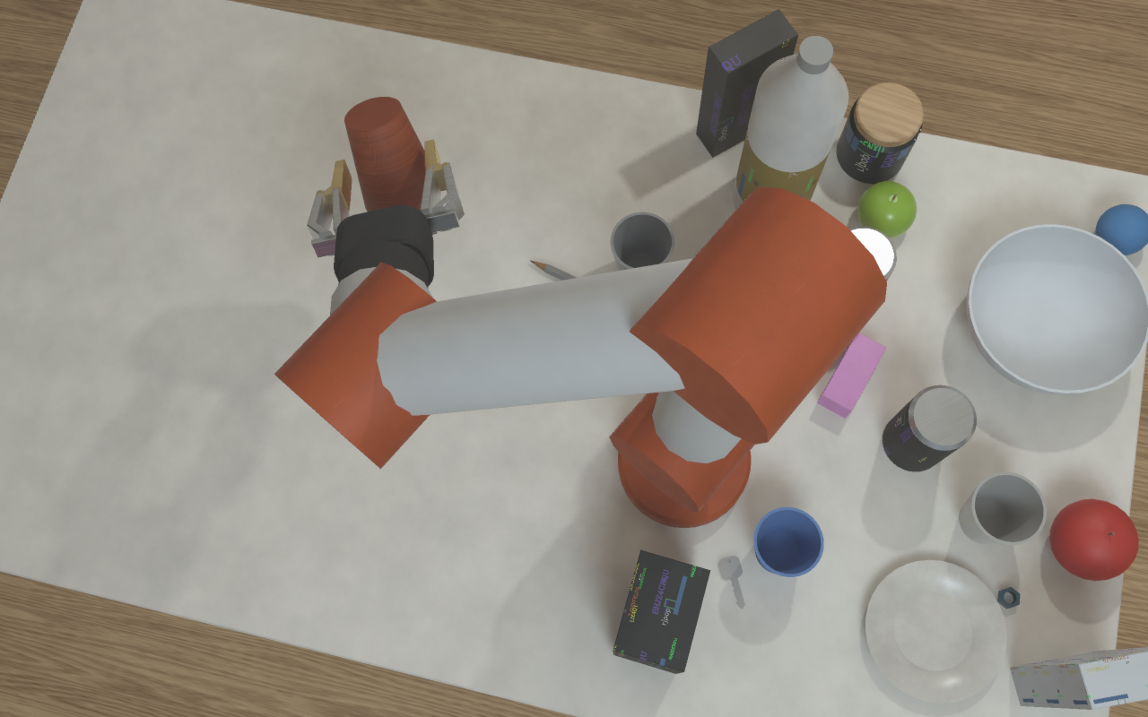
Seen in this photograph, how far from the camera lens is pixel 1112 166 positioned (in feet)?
7.23

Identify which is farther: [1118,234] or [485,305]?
[1118,234]

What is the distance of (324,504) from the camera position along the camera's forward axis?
121.2 cm

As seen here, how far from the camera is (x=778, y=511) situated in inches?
43.86

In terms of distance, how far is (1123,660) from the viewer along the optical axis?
96.4cm

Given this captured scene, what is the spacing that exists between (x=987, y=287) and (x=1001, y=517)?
25.2cm

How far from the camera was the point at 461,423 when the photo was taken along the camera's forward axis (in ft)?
4.04

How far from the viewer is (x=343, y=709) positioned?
6.457 feet

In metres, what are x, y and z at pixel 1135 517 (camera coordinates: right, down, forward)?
(1.014, 0.287, 2.009)

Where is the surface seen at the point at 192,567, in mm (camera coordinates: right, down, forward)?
(-410, 225, 1198)

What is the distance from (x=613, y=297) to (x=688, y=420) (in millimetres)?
178

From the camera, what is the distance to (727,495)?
1.16 meters

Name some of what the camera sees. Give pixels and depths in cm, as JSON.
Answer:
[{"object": "box", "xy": [661, 612], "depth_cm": 100.9}, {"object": "cup", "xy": [1004, 511], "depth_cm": 117.6}]

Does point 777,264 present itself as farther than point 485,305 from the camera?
No

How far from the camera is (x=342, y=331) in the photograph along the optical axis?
0.81 metres

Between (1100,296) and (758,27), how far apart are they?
1.566ft

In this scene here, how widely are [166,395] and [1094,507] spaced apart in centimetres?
99.5

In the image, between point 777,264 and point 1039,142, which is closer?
point 777,264
